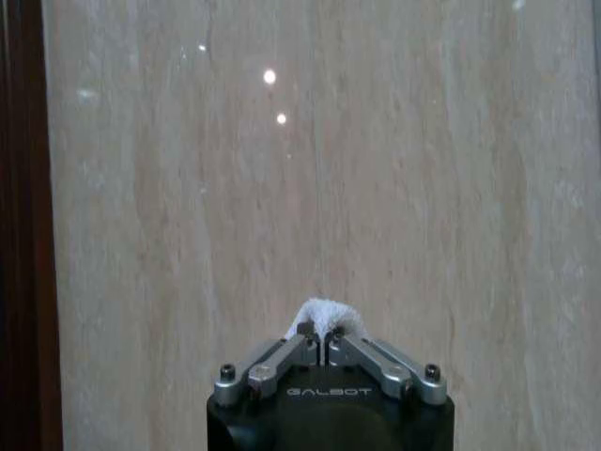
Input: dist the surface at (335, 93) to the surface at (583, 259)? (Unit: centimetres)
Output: approx. 23.5 cm
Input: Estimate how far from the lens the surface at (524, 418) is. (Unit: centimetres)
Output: approx. 25.3 cm
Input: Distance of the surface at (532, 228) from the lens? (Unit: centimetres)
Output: approx. 25.7 cm
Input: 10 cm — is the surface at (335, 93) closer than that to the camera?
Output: no
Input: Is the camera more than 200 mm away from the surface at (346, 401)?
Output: no
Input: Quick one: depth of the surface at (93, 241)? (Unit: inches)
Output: approx. 10.3 in
